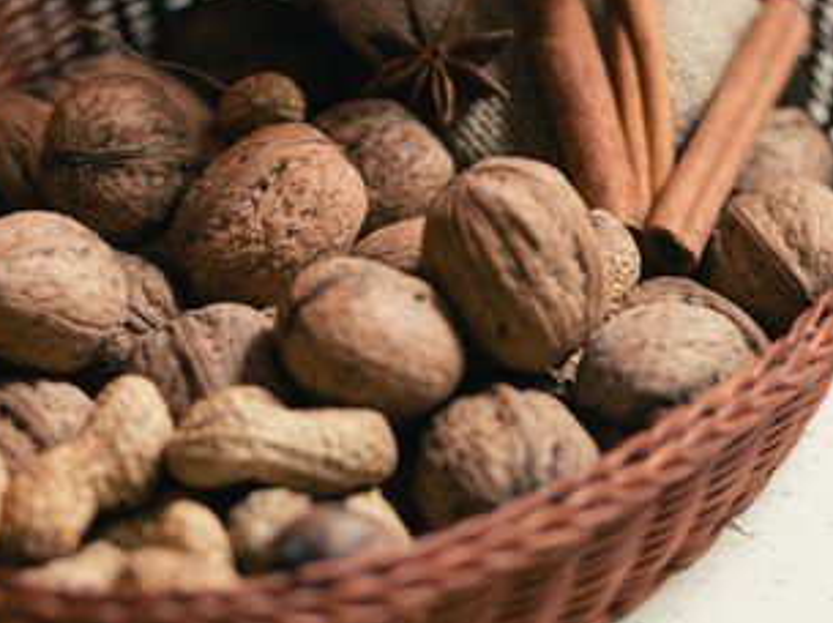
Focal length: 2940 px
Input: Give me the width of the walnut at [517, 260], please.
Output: 37 mm
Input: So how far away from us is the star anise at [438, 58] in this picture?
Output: 574 mm
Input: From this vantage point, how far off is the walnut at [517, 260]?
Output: 497 mm
